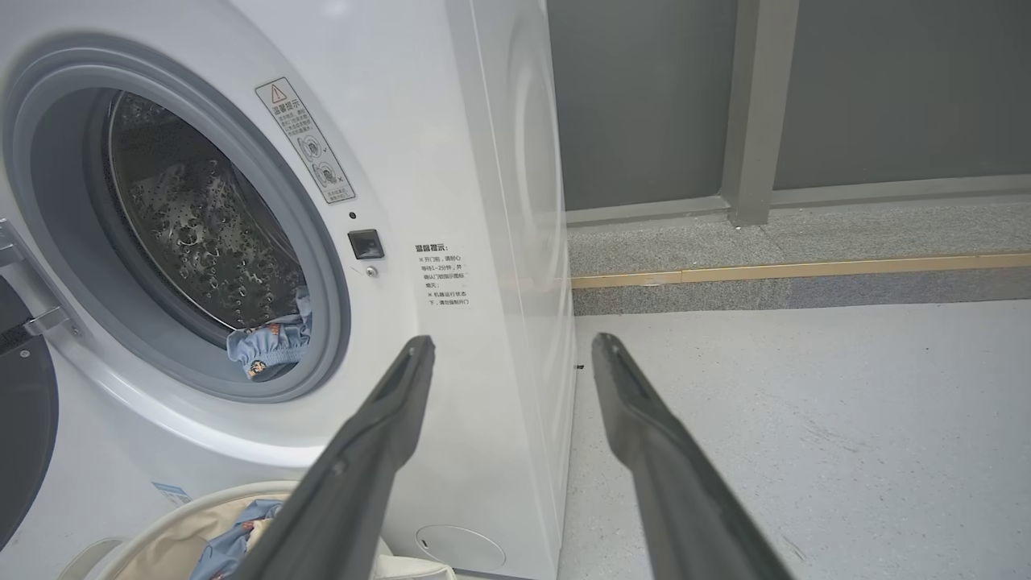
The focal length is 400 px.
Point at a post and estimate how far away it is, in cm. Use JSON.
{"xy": [753, 113], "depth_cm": 95.0}
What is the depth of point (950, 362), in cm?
69.9
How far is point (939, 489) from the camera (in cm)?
51.5
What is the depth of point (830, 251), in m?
0.886
